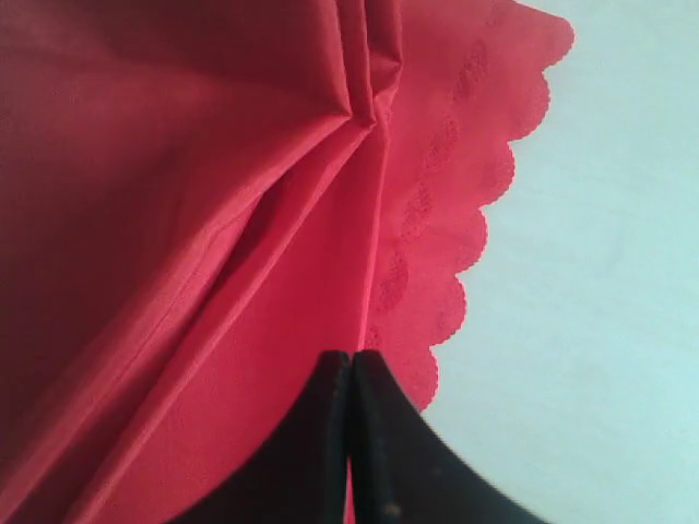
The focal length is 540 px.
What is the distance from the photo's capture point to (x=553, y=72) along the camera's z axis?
28.8cm

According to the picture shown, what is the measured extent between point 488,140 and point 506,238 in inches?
2.00

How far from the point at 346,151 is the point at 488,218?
8.3 cm

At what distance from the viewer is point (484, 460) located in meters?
0.263

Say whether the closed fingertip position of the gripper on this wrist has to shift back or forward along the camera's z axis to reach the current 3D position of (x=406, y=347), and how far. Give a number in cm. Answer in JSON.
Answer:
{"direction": "forward", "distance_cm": 13.8}

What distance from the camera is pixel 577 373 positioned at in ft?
0.887

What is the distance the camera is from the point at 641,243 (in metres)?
0.281

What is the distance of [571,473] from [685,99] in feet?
0.671

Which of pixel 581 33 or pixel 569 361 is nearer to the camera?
pixel 569 361

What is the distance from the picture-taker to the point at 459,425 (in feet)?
0.867

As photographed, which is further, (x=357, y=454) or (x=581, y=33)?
(x=581, y=33)

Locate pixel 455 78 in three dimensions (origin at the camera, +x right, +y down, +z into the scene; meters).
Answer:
(0.055, -0.082, 0.271)

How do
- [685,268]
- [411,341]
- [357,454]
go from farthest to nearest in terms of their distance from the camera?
[685,268]
[411,341]
[357,454]

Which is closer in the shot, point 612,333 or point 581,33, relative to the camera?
point 612,333

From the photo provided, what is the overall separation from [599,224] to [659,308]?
0.169 feet

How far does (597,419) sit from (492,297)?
0.256ft

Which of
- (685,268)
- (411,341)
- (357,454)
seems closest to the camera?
(357,454)

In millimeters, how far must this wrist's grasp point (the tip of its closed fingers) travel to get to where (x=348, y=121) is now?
161

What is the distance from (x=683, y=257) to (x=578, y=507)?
13.6 centimetres

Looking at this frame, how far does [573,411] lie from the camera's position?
0.879 ft

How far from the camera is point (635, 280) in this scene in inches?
10.94

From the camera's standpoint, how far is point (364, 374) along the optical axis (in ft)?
0.336

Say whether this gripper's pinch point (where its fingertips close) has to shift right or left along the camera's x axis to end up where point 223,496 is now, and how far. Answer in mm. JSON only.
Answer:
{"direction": "left", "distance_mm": 17}

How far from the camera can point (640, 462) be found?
10.47 inches

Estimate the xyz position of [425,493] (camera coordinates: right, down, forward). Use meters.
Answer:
(0.010, 0.031, 0.066)

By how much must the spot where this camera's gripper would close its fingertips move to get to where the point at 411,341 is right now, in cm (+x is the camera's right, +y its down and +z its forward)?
(2.9, 1.4, 13.9)

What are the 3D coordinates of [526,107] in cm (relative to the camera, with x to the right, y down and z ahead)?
(9.1, -6.8, 27.6)
